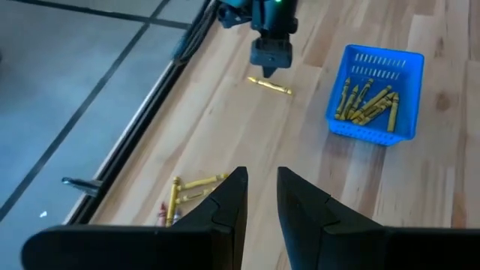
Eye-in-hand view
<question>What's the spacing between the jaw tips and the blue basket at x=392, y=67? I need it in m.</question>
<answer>0.394</answer>
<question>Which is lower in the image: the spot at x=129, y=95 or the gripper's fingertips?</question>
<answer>the gripper's fingertips</answer>
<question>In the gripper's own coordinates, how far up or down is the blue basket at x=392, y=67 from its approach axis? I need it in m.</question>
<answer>0.029 up</answer>
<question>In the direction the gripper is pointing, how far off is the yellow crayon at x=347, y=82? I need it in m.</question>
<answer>0.335</answer>
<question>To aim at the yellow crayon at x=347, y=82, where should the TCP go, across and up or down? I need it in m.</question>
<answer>0.174 to the right / 0.001 up</answer>
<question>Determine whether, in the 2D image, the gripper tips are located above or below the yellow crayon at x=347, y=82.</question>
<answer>below</answer>
